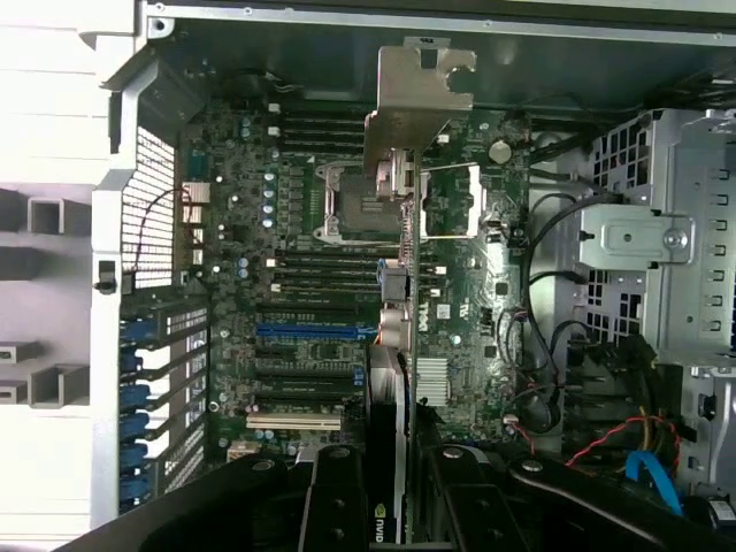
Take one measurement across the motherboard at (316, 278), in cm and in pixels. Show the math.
Physical size ≈ 28.5 cm
Edges: (203, 281), (518, 273)
Apparent size = √((518 − 203)² + (281 − 273)²) = 315 px
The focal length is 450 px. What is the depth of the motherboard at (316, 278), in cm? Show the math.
Distance from the camera = focal length × physical size / apparent size = 450 × 28.5 / 315 = 40.7 cm
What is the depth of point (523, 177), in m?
0.412
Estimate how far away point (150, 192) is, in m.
0.325
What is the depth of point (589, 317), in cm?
41.9
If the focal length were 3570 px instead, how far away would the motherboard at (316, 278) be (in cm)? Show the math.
Distance from the camera = focal length × physical size / apparent size = 3570 × 28.5 / 315 = 323.0 cm
